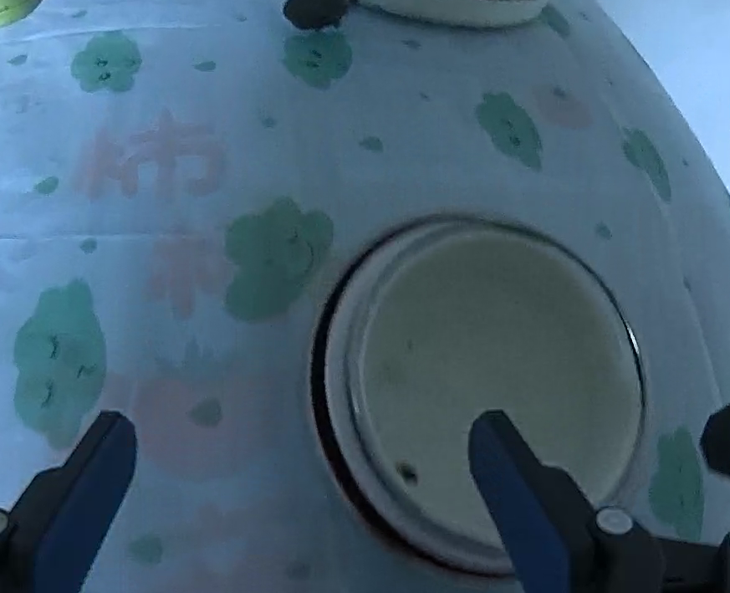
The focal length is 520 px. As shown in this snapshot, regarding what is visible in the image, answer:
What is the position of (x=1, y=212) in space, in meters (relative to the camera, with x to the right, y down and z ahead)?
(-0.176, -0.041, 0.201)

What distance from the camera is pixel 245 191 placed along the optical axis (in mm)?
237

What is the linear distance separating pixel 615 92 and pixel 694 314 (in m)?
0.202

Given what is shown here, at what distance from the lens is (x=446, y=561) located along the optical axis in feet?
0.406

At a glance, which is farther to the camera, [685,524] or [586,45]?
[586,45]

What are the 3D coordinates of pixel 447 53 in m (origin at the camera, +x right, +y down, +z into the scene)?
(0.062, -0.170, 0.330)

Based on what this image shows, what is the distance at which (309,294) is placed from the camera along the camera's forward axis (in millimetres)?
220

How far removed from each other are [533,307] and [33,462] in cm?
20.3

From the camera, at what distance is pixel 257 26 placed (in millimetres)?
302

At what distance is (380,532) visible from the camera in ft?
0.416

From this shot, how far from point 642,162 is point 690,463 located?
0.214 meters

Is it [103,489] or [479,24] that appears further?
[479,24]

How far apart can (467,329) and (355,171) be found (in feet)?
0.352

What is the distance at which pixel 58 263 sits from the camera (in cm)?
19.8

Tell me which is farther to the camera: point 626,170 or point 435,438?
point 626,170

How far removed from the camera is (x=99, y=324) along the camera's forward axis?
192 mm

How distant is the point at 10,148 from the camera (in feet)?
0.717

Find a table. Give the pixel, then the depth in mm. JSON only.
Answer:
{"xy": [146, 212], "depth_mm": 220}
